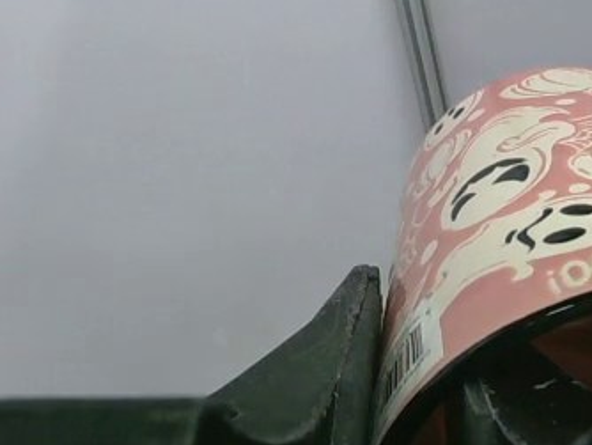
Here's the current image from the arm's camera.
### Estimate the camera's range to the spot at pixel [486, 45].
approximately 82.7 centimeters

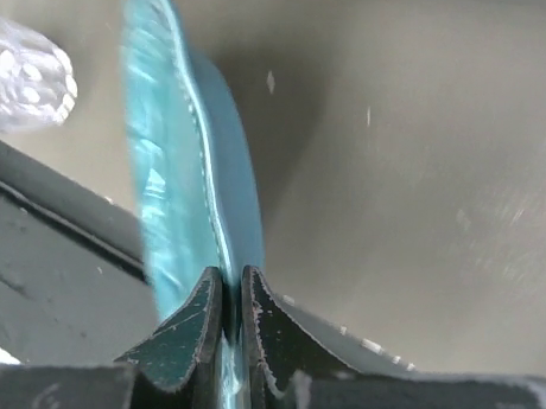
### Estimate the camera's range to the spot at pixel [95, 257].
approximately 33.2 centimeters

